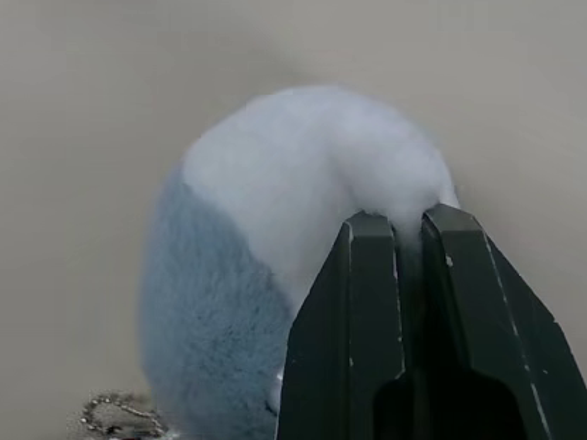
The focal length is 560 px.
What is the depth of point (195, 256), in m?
0.094
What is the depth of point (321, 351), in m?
0.063
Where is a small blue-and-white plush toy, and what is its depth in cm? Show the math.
Pixel: (258, 198)
Edges: (155, 402), (378, 102)
Apparent size = √((378 - 155)² + (402 - 102)²) = 374 px
Real size ≈ 6.6 cm
Distance from the camera = focal length × real size / apparent size = 560 × 6.6 / 374 = 9.9 cm
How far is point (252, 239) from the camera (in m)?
0.092
